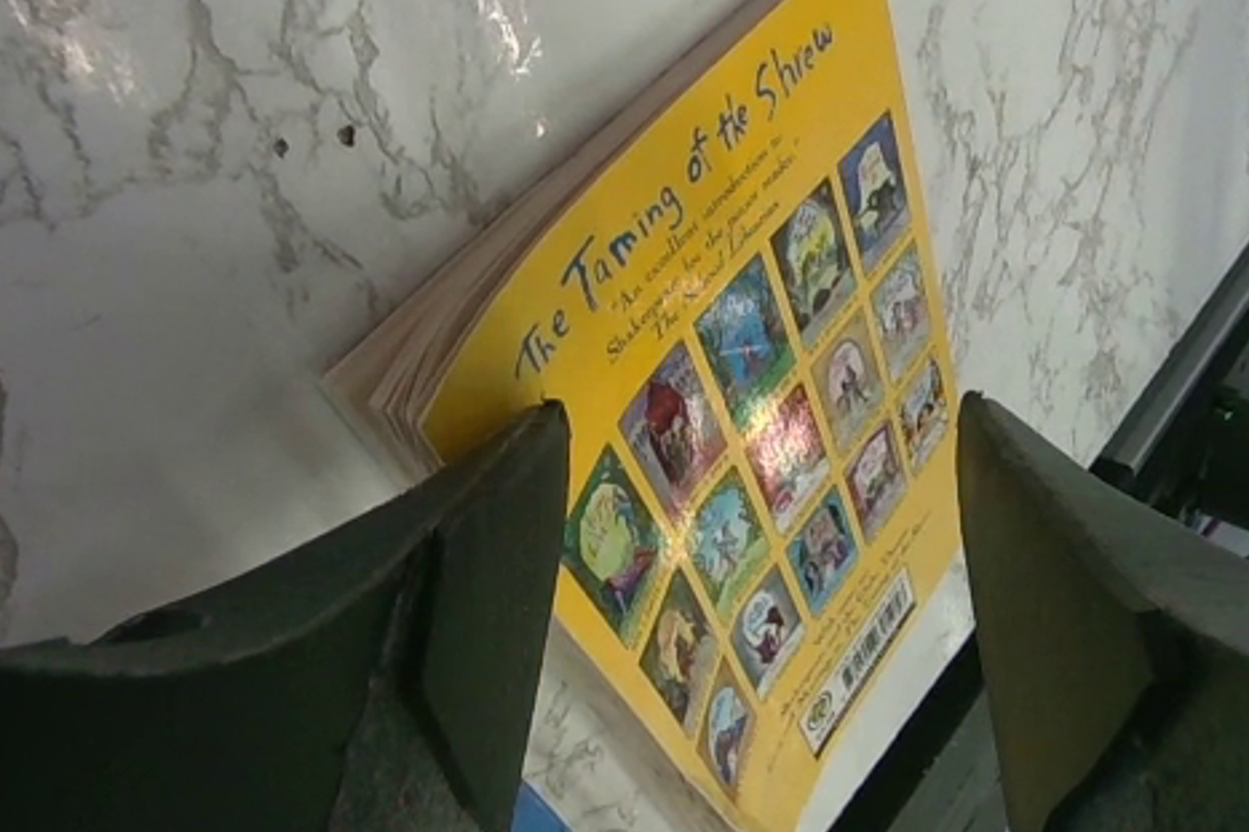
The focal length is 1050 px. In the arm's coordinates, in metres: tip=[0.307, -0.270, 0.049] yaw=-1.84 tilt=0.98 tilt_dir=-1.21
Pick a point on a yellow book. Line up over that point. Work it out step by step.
Yellow book: at (718, 284)
Going straight down, the gripper lands at: (611, 367)
Offset right in the picture ~ 0.028 m
Offset up in the picture ~ 0.006 m
Picture right, in the arm's axes = (cos(yaw), sin(yaw)) = (cos(-1.84), sin(-1.84)) = (-0.266, -0.964)
Picture up, in the arm's axes = (-sin(yaw), cos(yaw)) = (0.964, -0.266)
Move = offset right * picture right + offset up * picture up = 0.028 * (-0.266, -0.964) + 0.006 * (0.964, -0.266) = (-0.002, -0.029) m
New position = tip + move = (0.307, -0.270) + (-0.002, -0.029) = (0.305, -0.299) m
Length of the move = sqrt((-0.002)**2 + (-0.029)**2) = 0.029 m
Lined up to begin with (within 0.02 m)? 0.029 >= 0.02, so no
